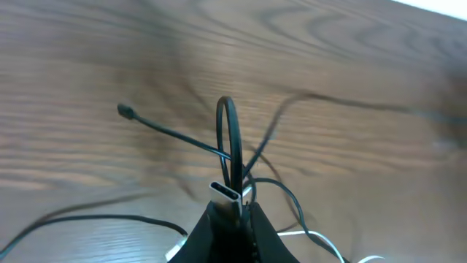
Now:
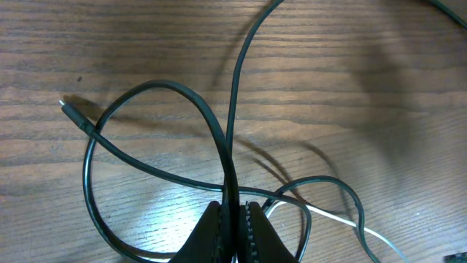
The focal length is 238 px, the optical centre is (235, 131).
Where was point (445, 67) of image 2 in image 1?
[406, 143]
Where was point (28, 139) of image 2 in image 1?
[194, 152]
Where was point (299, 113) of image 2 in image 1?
[324, 159]
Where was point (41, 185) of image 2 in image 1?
[196, 177]
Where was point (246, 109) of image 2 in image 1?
[297, 152]
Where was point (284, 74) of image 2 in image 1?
[317, 136]
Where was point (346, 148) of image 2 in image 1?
[350, 183]
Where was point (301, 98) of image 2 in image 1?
[325, 151]
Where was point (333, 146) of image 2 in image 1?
[343, 181]
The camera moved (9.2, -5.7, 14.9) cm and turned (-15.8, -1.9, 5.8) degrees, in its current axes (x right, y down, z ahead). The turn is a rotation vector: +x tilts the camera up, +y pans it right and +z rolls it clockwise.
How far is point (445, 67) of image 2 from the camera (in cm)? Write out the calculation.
Same point in image 1: (406, 143)
Lens distortion: small
Corrected for the turn = (406, 143) rotated by (15.8, 1.9, -5.8) degrees = (422, 57)
Shift in x = 422 − 445 = -23 px
Pixels from centre = 422 − 235 = 187 px
Depth = (focal length × move right − pixels from centre × move ahead) ÷ shift = (238 × 9.2 − 187 × 14.9) ÷ (-23) = (2189.6 − 2786.3) ÷ (-23) = -596.7 ÷ (-23) = 25.9 cm
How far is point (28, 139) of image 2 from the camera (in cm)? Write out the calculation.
Same point in image 1: (194, 152)
Lens distortion: small
Corrected for the turn = (194, 152) rotated by (15.8, 1.9, -5.8) degrees = (201, 90)
Shift in x = 201 − 28 = 173 px
Pixels from centre = 201 − 235 = -34 px
Depth = (focal length × move right − pixels from centre × move ahead) ÷ shift = (238 × 9.2 − (-34) × 14.9) ÷ 173 = (2189.6 − (-506.6)) ÷ 173 = 2696.2 ÷ 173 = 15.6 cm
